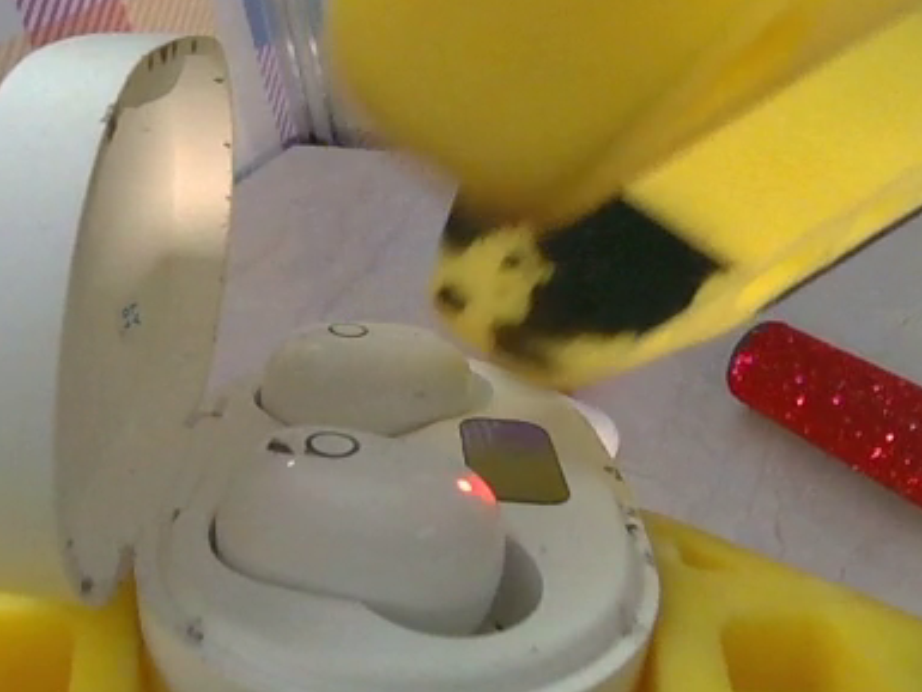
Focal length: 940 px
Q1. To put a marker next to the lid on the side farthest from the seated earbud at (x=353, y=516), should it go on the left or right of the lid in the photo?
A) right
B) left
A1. B

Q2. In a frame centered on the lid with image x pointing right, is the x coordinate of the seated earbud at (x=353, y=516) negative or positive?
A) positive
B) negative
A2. A

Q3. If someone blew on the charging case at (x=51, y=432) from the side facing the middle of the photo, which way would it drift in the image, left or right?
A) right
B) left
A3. B

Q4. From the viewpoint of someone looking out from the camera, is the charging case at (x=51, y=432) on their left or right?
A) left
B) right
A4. A

